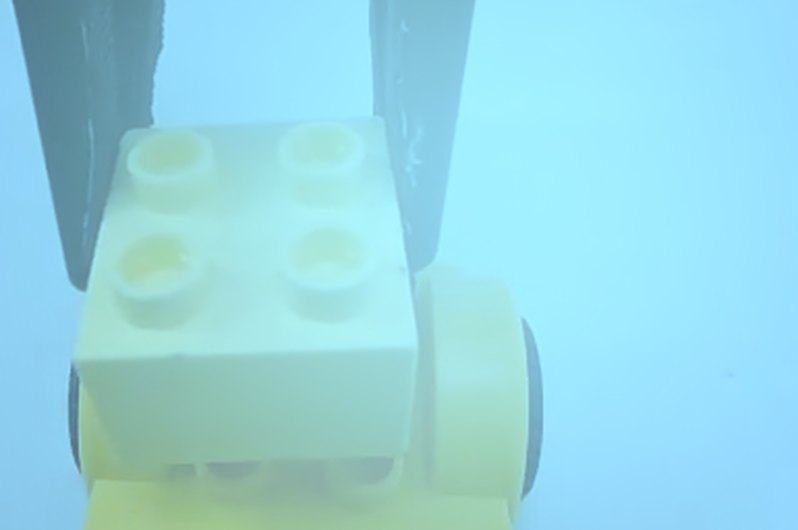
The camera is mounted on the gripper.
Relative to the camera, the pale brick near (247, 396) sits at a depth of 0.086 m.
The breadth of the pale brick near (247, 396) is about 0.034 m.
